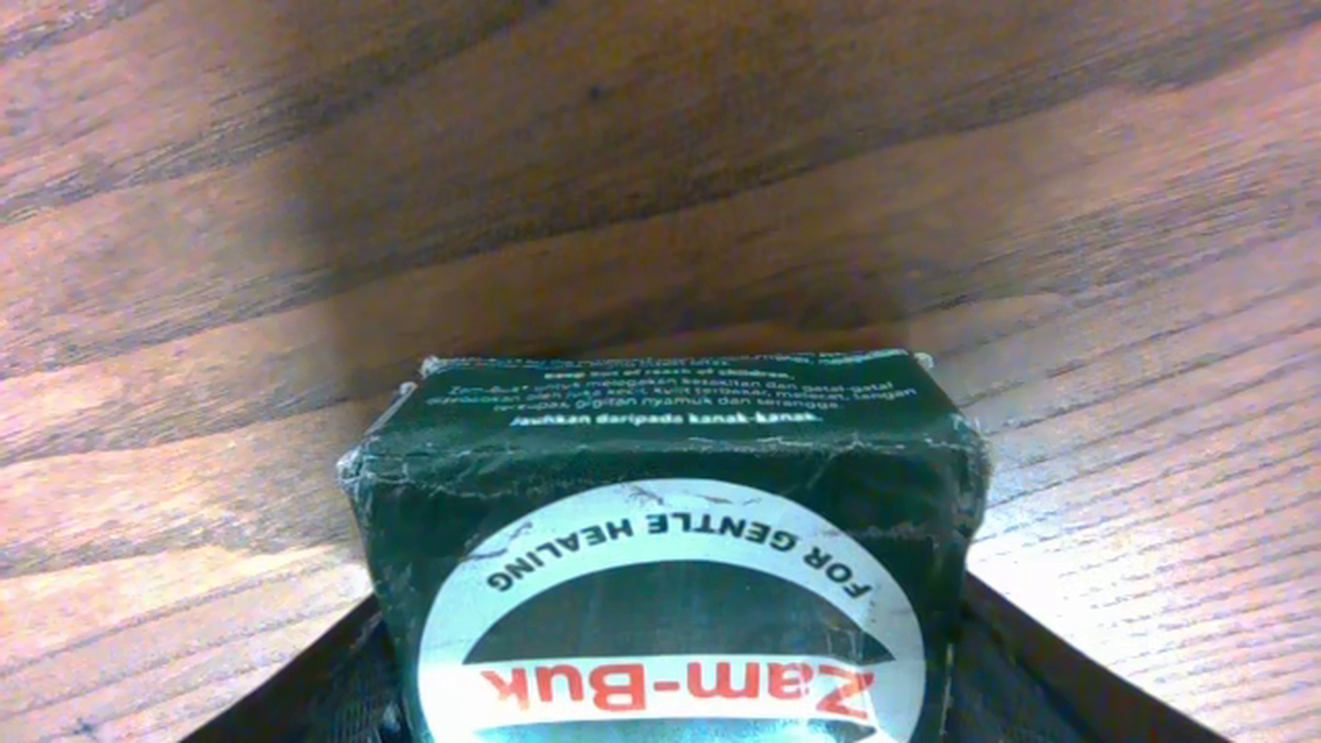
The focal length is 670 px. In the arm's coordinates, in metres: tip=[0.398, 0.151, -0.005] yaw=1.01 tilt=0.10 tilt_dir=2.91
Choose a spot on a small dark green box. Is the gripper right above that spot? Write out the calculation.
Small dark green box: pixel (661, 539)
Going straight down, the gripper lands at: (654, 595)
Offset right in the picture ~ 0.001 m
Offset up in the picture ~ 0.028 m
Picture right, in the arm's axes = (cos(yaw), sin(yaw)) = (cos(1.01), sin(1.01)) = (0.532, 0.847)
Picture up, in the arm's axes = (-sin(yaw), cos(yaw)) = (-0.847, 0.532)
Move = offset right * picture right + offset up * picture up = 0.001 * (0.532, 0.847) + 0.028 * (-0.847, 0.532) = (-0.023, 0.016) m
Target = tip + move = (0.398, 0.151) + (-0.023, 0.016) = (0.375, 0.167) m
Distance to move = sqrt((-0.023)**2 + 0.016**2) = 0.028 m
Lined up (within 0.02 m)? 0.028 >= 0.02, so no
